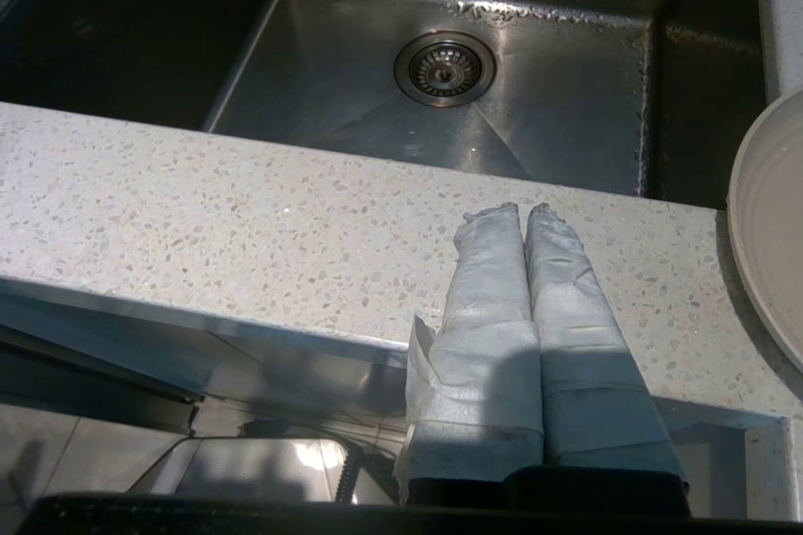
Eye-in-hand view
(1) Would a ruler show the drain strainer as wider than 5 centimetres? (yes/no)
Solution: yes
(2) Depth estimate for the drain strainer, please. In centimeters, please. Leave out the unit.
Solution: 60.3
